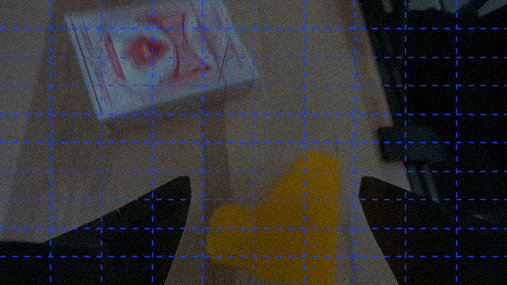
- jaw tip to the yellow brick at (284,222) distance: 1.8 centimeters.
